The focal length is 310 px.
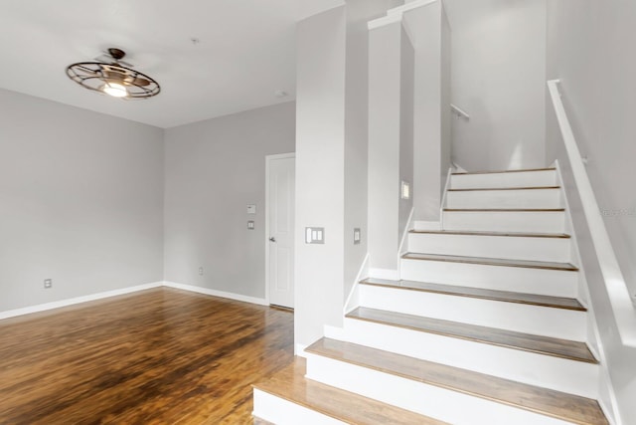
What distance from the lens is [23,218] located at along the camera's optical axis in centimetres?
408

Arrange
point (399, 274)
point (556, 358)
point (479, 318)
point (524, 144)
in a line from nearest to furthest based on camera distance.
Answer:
point (556, 358) → point (479, 318) → point (399, 274) → point (524, 144)

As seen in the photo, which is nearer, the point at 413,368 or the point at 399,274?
the point at 413,368

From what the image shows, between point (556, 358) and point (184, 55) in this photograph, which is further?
point (184, 55)

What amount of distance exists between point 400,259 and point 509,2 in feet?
13.4

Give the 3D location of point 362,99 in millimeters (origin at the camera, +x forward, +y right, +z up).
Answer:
(2576, 372, 952)

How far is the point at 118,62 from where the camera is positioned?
10.6ft

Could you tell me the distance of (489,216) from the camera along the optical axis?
2.79 m

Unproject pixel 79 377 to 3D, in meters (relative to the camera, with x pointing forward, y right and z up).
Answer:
(2.54, -1.98, -1.37)

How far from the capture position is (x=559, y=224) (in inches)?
95.7

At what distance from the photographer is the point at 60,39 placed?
279 cm

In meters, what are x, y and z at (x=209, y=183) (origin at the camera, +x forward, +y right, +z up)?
(5.28, -1.88, 0.50)

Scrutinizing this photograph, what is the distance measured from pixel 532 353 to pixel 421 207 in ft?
5.75

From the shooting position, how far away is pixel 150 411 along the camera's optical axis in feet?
6.87

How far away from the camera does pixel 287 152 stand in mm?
4473

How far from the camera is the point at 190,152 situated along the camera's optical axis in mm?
5488

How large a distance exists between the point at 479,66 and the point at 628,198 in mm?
3866

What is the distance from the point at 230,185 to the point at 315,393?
386cm

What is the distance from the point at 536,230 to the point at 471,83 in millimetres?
2784

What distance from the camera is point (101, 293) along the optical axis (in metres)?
4.87

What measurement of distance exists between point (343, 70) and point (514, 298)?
6.39ft

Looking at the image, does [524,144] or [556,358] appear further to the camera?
[524,144]

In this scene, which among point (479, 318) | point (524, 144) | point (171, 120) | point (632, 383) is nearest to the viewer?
point (632, 383)
